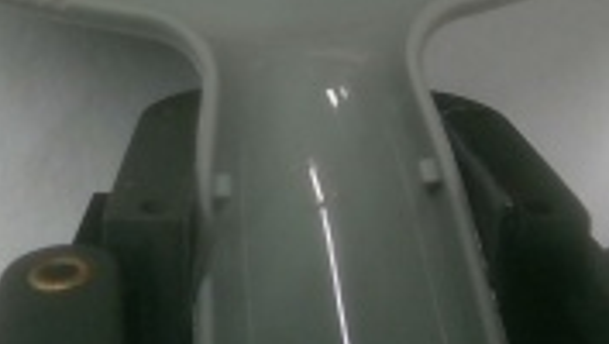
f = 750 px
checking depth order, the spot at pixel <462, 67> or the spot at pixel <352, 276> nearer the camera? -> The spot at pixel <352, 276>.
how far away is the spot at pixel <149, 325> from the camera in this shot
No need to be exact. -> 3 in.
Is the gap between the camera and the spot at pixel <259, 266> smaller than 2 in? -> No.
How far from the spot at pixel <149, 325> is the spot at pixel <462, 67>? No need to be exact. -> 3 in.
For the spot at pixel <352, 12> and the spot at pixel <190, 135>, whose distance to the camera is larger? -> The spot at pixel <352, 12>.
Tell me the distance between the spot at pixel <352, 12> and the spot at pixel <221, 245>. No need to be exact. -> 3 in.
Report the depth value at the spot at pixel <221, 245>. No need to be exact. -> 3 in.
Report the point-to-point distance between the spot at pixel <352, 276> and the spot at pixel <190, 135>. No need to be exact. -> 1 in.
